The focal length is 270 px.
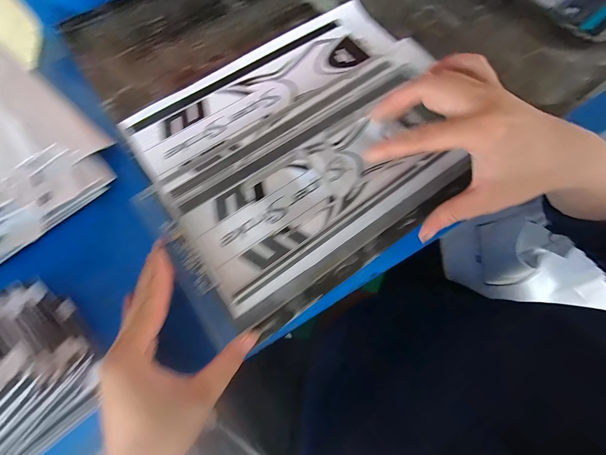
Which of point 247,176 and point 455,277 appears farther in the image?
point 455,277

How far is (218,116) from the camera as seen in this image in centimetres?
29.4

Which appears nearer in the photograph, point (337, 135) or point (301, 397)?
point (337, 135)

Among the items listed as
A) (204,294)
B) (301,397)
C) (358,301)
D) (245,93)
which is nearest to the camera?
(204,294)

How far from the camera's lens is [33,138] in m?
0.264

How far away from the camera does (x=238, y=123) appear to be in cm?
28.8

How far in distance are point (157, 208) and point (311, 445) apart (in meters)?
0.440

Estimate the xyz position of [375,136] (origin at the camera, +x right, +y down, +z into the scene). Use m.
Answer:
(0.073, -0.091, 0.275)

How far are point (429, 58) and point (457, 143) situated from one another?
138mm

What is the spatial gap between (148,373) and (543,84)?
464mm

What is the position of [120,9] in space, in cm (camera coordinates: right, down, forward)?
(-23.0, -27.5, 34.7)

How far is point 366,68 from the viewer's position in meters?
0.301

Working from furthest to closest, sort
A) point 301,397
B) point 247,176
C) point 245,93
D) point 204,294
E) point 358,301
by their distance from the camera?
point 358,301 > point 301,397 > point 245,93 > point 247,176 > point 204,294

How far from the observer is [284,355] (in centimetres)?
49.6

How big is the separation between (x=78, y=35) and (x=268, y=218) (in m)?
0.336

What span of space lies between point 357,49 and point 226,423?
0.779m

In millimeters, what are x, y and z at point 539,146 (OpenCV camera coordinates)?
(168, -58, 195)

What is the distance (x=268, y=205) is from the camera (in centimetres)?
25.7

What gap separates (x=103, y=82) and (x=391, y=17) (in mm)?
360

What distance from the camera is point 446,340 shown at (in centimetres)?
47.7

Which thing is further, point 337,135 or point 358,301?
point 358,301

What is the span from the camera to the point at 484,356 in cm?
46.0

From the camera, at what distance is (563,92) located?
0.978 ft
